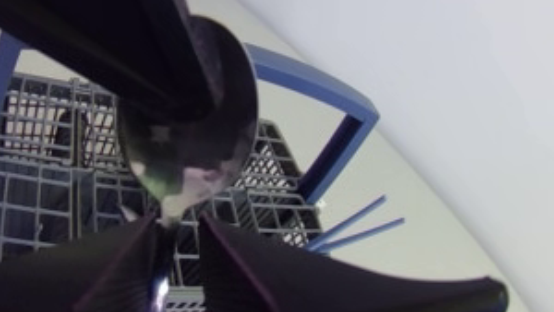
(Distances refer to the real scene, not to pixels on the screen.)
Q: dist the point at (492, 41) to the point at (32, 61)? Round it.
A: 65 centimeters.
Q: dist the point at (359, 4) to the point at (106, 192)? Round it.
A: 60 centimeters.
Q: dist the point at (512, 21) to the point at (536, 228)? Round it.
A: 34 centimeters.
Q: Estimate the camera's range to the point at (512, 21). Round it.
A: 56 centimeters.
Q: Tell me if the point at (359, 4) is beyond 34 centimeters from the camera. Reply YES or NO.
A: YES.
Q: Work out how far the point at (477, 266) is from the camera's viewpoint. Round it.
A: 62 centimeters.
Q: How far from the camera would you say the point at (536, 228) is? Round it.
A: 62 centimeters.
